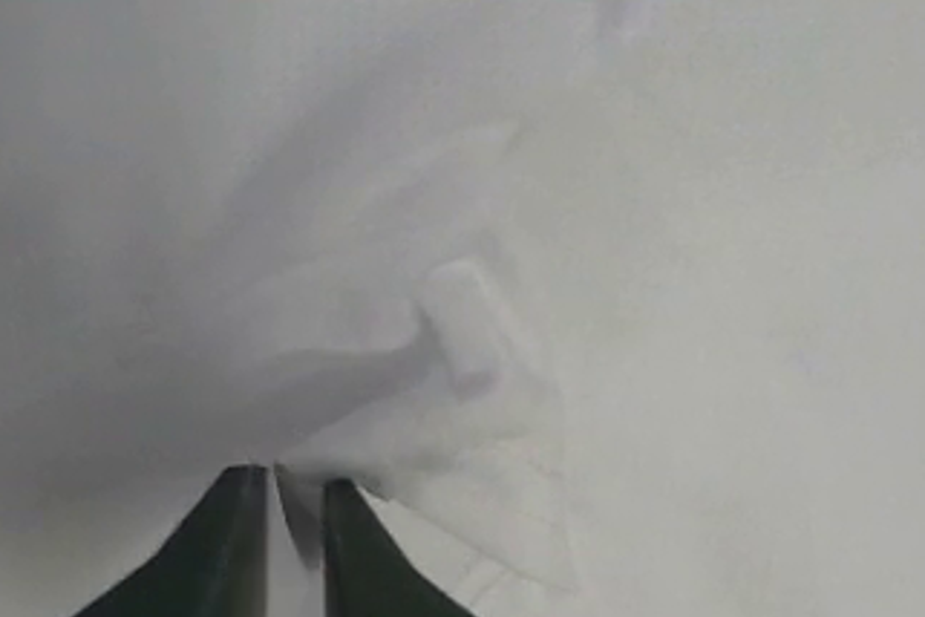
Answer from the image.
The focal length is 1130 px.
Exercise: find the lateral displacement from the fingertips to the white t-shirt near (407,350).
1.6 centimetres to the right
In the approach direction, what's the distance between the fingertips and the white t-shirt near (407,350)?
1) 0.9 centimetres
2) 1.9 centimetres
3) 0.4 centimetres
2)
